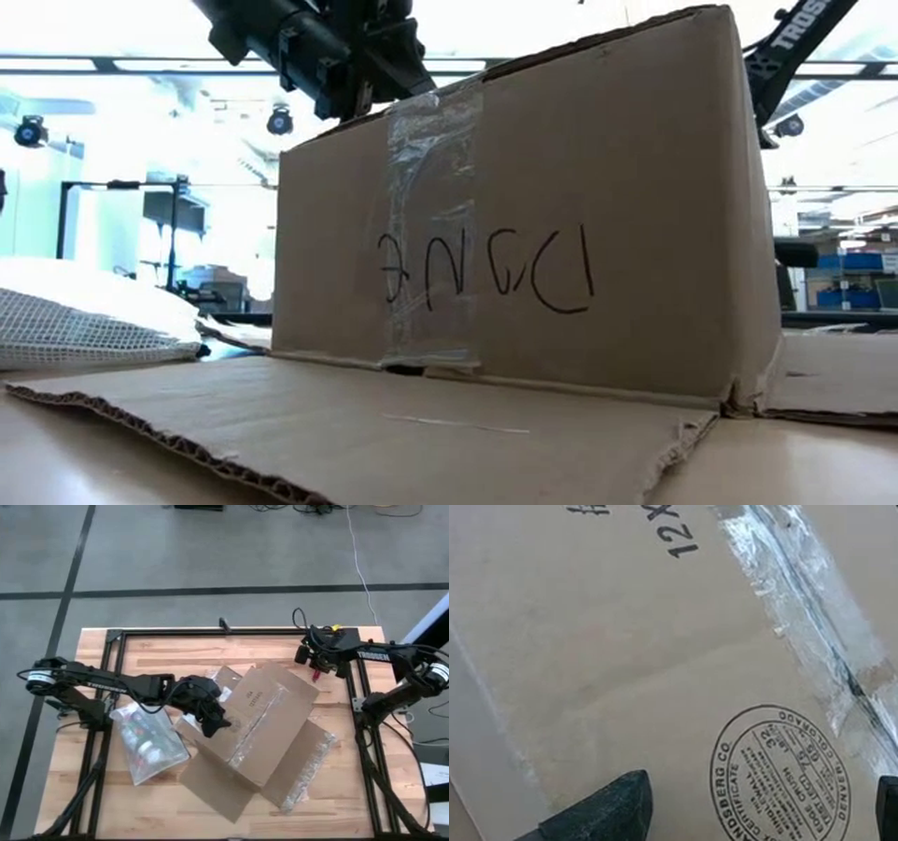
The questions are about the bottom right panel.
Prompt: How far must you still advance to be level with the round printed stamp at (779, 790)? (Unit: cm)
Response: It's 2.3 cm.

